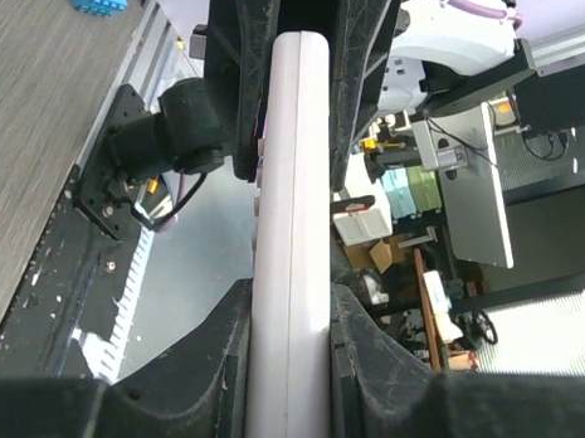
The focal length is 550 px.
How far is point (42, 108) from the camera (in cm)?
50.5
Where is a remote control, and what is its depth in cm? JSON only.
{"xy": [293, 166], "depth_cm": 12.9}
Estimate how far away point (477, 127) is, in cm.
101.4
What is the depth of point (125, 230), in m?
0.56
